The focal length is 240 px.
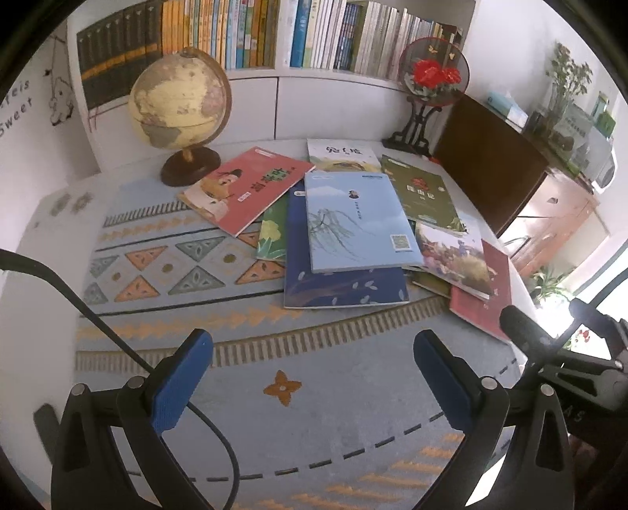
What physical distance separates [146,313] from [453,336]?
1.436 feet

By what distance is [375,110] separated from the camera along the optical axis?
0.527m

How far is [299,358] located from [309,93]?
0.544 meters

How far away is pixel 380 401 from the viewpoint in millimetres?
244

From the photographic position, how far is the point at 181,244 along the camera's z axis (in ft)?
1.103

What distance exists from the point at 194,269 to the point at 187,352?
10.34 inches

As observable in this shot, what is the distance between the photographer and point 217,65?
0.268 meters

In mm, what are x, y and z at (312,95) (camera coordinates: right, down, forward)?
(3, -391, 470)

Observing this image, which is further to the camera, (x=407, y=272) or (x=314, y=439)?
(x=407, y=272)

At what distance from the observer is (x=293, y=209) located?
38.7 centimetres

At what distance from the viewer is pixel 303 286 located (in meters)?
0.313

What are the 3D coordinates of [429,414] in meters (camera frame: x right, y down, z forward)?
(0.150, 0.196, 0.233)

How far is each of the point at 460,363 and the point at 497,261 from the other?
0.460m

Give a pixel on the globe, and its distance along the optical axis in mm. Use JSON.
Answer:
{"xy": [179, 100], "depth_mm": 258}

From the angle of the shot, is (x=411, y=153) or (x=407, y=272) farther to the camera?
(x=411, y=153)

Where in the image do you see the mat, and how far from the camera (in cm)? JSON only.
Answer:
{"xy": [165, 321], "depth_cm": 26.6}

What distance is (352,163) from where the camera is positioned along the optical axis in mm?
478

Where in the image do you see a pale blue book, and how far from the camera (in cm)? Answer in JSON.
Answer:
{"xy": [357, 223], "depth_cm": 36.1}

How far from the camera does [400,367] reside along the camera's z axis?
0.271 metres

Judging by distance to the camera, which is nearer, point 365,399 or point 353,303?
point 365,399
